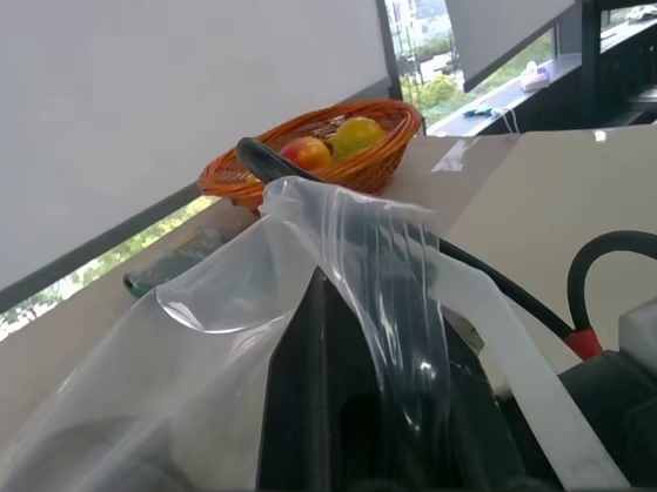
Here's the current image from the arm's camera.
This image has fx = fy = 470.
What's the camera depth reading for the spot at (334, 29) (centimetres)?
Around 93.3 cm

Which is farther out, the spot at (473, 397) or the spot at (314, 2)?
The spot at (314, 2)

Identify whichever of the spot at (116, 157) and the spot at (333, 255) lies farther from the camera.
The spot at (116, 157)

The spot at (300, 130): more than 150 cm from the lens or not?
No

